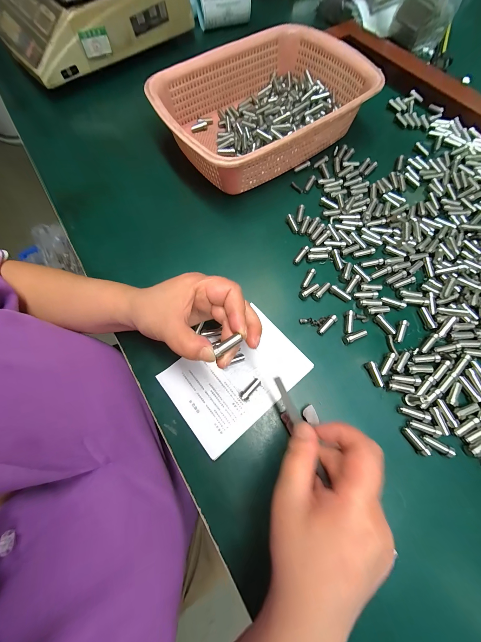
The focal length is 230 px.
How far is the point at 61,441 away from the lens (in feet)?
0.568

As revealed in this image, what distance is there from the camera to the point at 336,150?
1.225 feet

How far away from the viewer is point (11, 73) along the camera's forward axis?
0.639 meters

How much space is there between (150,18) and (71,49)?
158 mm

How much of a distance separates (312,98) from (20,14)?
0.562 meters

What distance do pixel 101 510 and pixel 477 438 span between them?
33.6 centimetres

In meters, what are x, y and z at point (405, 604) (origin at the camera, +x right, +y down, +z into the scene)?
(0.197, 0.337, 0.277)

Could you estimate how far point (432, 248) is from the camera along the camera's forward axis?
301 mm

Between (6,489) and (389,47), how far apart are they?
879mm

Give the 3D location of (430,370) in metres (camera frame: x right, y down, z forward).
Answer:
(0.204, 0.053, 0.250)

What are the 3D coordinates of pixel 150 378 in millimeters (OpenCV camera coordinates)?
(-98, 62, 254)

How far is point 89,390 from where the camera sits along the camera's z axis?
210mm

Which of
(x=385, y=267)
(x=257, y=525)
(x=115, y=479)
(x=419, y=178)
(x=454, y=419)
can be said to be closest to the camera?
(x=115, y=479)

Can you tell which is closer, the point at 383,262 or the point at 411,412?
the point at 411,412

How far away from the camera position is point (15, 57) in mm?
431

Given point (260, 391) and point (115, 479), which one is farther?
point (260, 391)

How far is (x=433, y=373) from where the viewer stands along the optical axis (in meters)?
0.248

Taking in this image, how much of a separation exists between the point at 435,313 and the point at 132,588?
378 millimetres

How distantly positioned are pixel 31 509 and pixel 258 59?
24.42 inches

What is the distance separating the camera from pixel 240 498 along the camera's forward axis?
21.7 cm

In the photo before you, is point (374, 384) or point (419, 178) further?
point (419, 178)

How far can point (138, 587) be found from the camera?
0.167 m

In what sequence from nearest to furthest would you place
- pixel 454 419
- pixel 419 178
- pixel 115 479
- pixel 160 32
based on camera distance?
pixel 115 479
pixel 454 419
pixel 419 178
pixel 160 32
